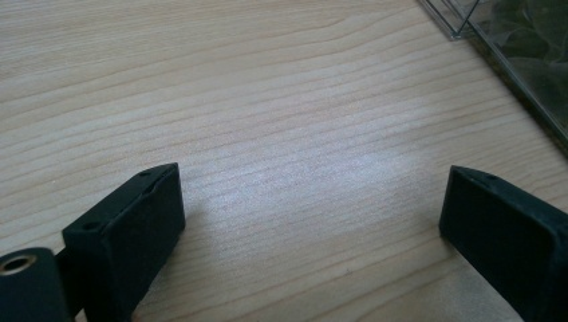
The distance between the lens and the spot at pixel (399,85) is 167 mm.
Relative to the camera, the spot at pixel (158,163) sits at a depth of 138 mm.
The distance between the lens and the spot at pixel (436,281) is 122 mm.
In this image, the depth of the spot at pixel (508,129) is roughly 158 mm.
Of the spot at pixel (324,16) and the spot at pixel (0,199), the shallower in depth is the spot at pixel (0,199).
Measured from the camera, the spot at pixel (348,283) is 120 mm away.
